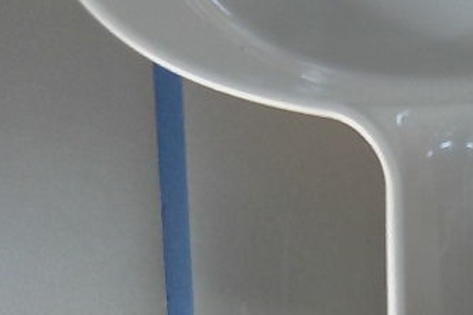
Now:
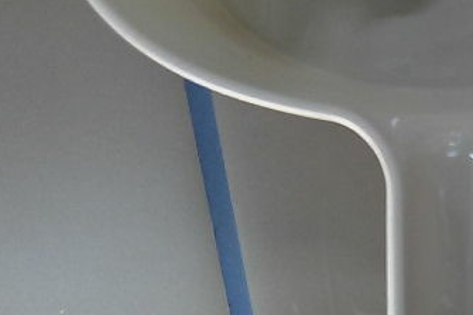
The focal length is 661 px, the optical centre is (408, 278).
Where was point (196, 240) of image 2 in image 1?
[140, 219]
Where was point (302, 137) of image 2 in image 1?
[279, 117]
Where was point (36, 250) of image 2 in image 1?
out of view
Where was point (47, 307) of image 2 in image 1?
out of view
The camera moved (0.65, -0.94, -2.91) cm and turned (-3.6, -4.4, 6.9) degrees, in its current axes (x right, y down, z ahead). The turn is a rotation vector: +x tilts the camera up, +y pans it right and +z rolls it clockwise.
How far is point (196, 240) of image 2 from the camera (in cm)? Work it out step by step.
Match in image 1: (140, 219)
Lens distortion: small
Corrected for the turn = (140, 219) rotated by (3.6, 4.4, -6.9) degrees = (188, 208)
Disparity in y = 208 − 240 = -32 px
Pixels from centre = 208 − 278 = -70 px
Depth = (focal length × move down − pixels from centre × move ahead) / disparity = (661 × (-0.94) − (-70) × (-2.91)) / (-32) = (-621.34 − 203.7) / (-32) = -825.04 / (-32) = 25.8 cm
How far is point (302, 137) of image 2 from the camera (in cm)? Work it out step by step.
Match in image 1: (279, 117)
Lens distortion: small
Corrected for the turn = (279, 117) rotated by (3.6, 4.4, -6.9) degrees = (308, 89)
Disparity in y = 89 − 137 = -48 px
Pixels from centre = 89 − 278 = -189 px
Depth = (focal length × move down − pixels from centre × move ahead) / disparity = (661 × (-0.94) − (-189) × (-2.91)) / (-48) = (-621.34 − 549.99) / (-48) = -1171.33 / (-48) = 24.4 cm
